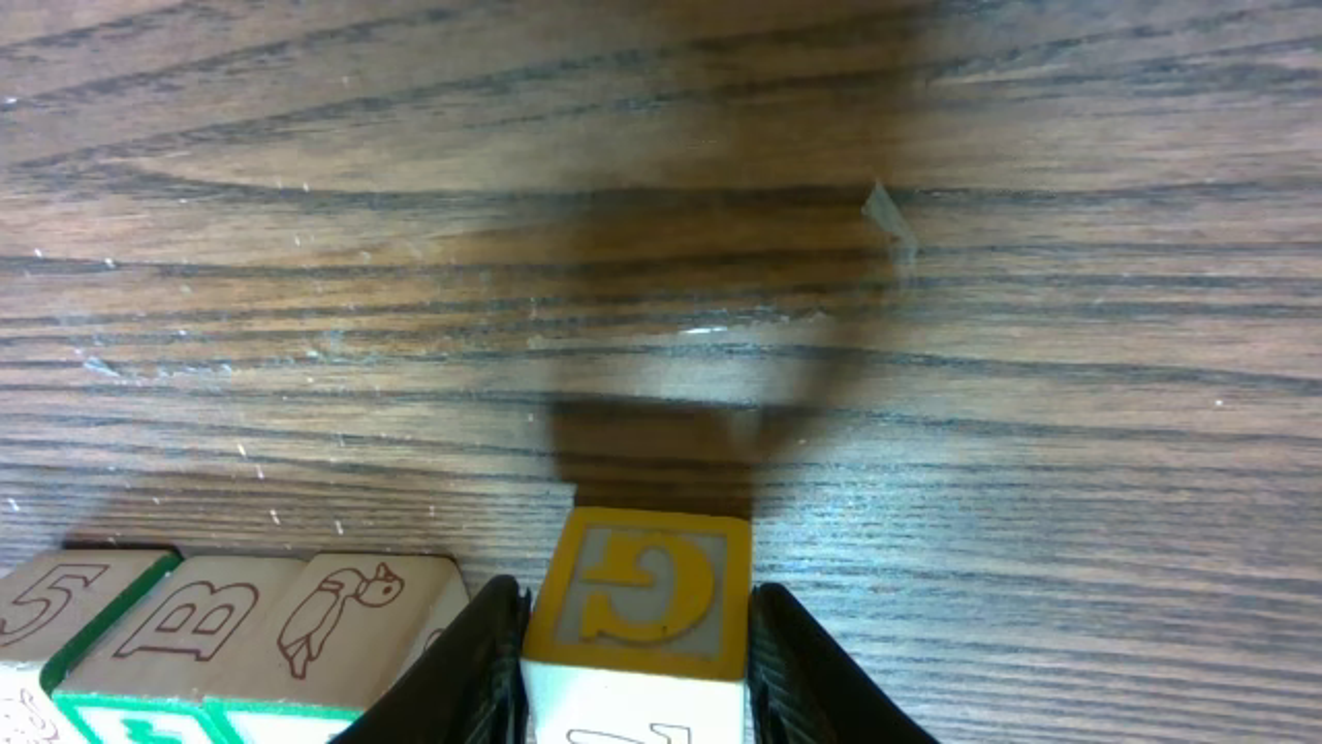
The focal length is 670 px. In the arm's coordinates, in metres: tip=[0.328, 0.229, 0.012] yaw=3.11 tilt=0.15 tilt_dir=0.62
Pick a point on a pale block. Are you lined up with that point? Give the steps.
Pale block: pixel (635, 643)
Where the gripper would land: (653, 615)
Offset right in the image ≈ -0.001 m
Offset up in the image ≈ 0.005 m (measured in the arm's xy plane; from this camera angle, the point appears below the landing spot)
Image right, in the arm's axes = (cos(yaw), sin(yaw)) = (cos(3.11), sin(3.11)) = (-1.000, 0.032)
Image up, in the arm's axes = (-sin(yaw), cos(yaw)) = (-0.032, -1.000)
Move = offset right × image right + offset up × image up = -0.001 × (-1.000, 0.032) + 0.005 × (-0.032, -1.000) = (0.001, -0.005) m
New position = tip + move = (0.328, 0.229) + (0.001, -0.005) = (0.329, 0.224) m
Distance to move = √(0.001² + (-0.005)²) = 0.005 m
Lined up (within 0.02 m)? 0.005 < 0.02, so yes
